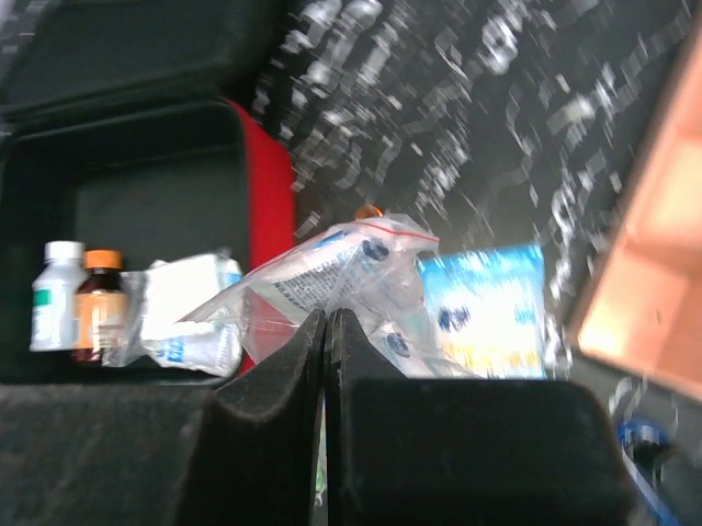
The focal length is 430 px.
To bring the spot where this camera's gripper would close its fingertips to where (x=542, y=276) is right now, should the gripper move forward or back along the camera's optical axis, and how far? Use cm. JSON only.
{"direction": "forward", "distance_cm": 16.8}

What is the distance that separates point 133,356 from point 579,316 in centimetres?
35.9

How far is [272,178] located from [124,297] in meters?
0.176

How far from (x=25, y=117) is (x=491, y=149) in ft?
1.269

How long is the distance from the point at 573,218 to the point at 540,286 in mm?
62

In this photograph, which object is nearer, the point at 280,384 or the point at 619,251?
the point at 280,384

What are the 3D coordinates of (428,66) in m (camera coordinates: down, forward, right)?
(-0.175, 0.374, 0.067)

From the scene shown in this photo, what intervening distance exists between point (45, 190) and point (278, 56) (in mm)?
261

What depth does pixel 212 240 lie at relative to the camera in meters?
0.395

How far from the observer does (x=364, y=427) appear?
0.032 m

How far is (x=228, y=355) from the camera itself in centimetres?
34.3

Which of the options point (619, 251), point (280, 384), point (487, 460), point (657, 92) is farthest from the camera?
point (657, 92)

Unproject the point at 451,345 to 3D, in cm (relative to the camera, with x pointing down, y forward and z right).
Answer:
(6.0, 32.7, 7.5)

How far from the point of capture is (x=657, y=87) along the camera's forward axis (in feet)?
1.069

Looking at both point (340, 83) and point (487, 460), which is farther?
point (340, 83)

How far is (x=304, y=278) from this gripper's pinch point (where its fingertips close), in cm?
1.5

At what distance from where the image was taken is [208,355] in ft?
1.150

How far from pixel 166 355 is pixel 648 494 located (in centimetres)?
37.7

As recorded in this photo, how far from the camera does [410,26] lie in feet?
1.255

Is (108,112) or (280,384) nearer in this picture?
(280,384)

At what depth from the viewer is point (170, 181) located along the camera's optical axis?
41.6 cm

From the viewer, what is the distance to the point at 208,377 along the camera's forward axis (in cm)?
35.6

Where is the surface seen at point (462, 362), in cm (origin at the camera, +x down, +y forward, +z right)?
(7.1, 32.3, 8.3)

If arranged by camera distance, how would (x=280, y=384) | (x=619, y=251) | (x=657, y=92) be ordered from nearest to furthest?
(x=280, y=384), (x=619, y=251), (x=657, y=92)

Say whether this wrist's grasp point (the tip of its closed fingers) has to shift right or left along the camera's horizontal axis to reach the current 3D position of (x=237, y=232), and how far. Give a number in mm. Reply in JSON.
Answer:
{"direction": "left", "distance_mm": 95}

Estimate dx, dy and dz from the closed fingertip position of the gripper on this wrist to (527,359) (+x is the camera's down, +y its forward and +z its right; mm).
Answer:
(51, 162, 135)

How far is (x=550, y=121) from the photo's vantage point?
13.49 inches
